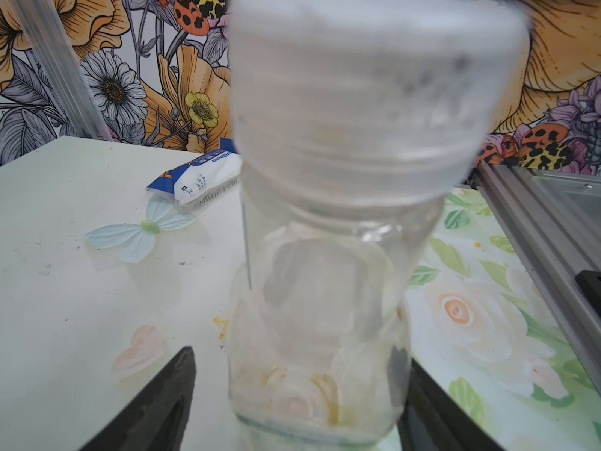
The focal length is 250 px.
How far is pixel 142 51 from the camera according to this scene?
1.301 ft

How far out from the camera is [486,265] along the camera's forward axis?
276 mm

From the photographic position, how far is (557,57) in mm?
326

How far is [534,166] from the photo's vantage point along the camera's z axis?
1.370ft

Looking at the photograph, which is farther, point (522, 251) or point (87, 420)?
point (522, 251)

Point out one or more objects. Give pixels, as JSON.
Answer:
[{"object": "capped bottle", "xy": [315, 311]}, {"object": "cap", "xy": [370, 97]}]

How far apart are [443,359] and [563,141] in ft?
1.314

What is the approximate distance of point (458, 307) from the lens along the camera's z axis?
0.239 metres

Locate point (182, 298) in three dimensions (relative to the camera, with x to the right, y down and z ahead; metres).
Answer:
(-0.109, 0.063, 0.231)

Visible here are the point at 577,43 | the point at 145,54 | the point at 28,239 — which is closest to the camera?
the point at 28,239

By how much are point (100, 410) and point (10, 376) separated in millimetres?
79

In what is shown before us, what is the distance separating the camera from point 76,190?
337mm

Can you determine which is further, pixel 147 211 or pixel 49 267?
pixel 147 211

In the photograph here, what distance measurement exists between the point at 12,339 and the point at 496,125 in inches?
23.86

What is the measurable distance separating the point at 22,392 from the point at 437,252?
0.374 meters

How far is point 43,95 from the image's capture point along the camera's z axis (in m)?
0.418

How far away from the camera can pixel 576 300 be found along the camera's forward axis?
24.9 centimetres

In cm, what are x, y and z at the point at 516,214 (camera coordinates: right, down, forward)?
(28.3, -1.3, 33.8)
